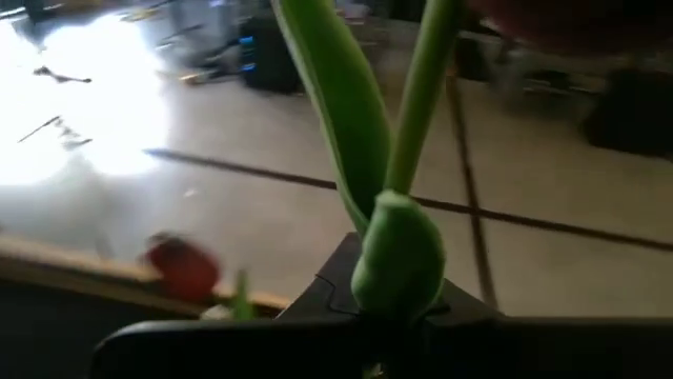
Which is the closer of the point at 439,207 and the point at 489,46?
the point at 439,207

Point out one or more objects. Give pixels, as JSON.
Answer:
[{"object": "leaf", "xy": [331, 96]}]

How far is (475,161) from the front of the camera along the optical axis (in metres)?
2.476

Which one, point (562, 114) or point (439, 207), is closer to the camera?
point (439, 207)

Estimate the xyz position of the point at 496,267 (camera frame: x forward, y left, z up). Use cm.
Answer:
(174.7, -79.2, -40.0)

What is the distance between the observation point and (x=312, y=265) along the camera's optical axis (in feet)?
5.347

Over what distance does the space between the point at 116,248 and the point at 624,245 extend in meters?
2.726

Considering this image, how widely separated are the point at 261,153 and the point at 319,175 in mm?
436

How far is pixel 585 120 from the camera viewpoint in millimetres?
3035

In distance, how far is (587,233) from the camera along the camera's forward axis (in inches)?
79.87

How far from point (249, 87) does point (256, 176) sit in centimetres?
122.7

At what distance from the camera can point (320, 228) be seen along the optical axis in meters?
1.820

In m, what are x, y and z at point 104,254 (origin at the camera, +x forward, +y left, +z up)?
(1.556, 1.096, -0.295)

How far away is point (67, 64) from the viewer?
291.7cm

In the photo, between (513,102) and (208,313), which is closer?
(208,313)

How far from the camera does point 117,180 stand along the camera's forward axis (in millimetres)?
1932

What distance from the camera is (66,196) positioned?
1802mm

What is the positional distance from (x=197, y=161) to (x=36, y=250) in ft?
5.514
